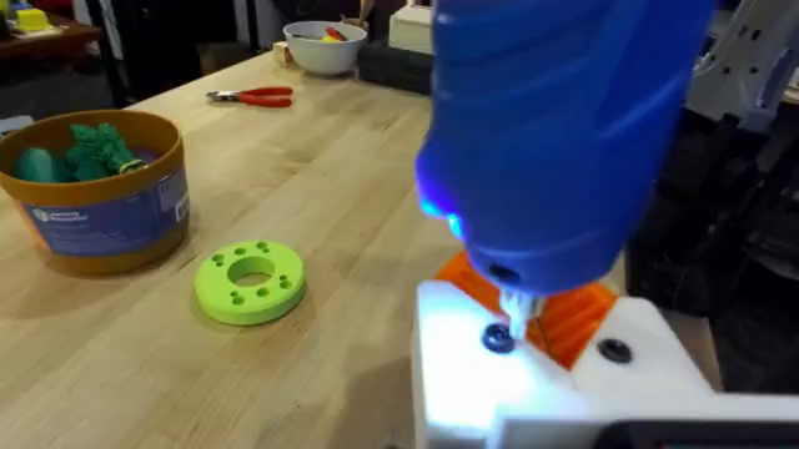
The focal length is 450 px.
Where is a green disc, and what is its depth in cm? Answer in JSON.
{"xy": [240, 304], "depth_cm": 35.8}
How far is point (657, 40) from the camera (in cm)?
6.5
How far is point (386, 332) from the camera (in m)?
0.366
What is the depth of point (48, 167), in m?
0.374
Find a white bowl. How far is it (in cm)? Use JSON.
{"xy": [326, 57], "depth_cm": 80.3}
